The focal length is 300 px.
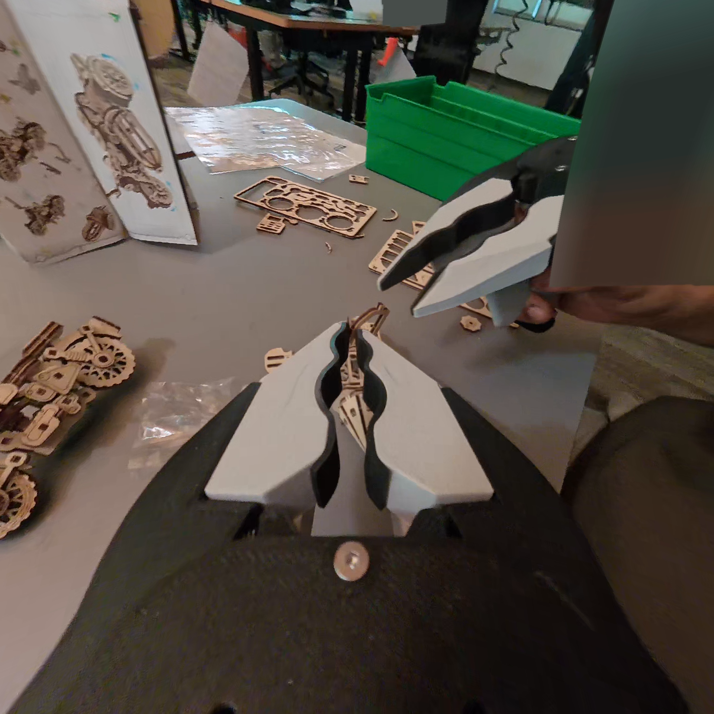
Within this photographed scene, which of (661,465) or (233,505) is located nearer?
(233,505)

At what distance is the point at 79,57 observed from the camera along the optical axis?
8.46 inches

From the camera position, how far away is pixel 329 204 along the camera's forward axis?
1.313 feet

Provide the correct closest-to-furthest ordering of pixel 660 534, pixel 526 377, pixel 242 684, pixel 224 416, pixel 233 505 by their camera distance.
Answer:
pixel 242 684, pixel 233 505, pixel 224 416, pixel 660 534, pixel 526 377

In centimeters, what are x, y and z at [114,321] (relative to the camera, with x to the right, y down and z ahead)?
(-19.5, -2.8, 24.1)

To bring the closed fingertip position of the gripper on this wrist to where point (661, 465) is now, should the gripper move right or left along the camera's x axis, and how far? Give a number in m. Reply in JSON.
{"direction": "right", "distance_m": 0.203}

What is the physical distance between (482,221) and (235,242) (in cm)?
26.1

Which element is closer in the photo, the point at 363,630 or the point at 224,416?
the point at 363,630

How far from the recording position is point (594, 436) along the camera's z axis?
252mm

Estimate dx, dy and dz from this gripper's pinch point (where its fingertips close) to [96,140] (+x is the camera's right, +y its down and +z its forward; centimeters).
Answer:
(-21.8, -16.6, 9.7)

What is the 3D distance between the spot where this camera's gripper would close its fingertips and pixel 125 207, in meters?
0.28

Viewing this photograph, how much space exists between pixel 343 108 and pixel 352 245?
305.9 cm

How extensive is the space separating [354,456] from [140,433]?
135mm

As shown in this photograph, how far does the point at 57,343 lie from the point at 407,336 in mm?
245

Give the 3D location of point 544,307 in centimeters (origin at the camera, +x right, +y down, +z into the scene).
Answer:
(12.6, -3.3, 20.0)

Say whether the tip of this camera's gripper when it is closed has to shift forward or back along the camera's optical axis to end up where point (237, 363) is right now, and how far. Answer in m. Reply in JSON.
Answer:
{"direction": "forward", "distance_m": 0.080}

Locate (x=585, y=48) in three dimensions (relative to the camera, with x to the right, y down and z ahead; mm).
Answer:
(850, -1149, 1115)

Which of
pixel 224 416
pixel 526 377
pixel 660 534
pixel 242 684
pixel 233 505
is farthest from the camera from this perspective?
pixel 526 377

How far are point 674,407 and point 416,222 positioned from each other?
0.32 m

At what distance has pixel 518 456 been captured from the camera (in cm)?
7.3

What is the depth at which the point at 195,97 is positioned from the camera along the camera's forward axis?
2114 mm

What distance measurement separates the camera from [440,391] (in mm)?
93

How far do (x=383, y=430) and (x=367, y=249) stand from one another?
0.31 metres

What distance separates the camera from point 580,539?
2.29 inches

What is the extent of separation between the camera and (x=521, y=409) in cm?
24.0

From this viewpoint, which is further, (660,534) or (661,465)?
(661,465)

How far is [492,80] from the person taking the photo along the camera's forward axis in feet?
14.64
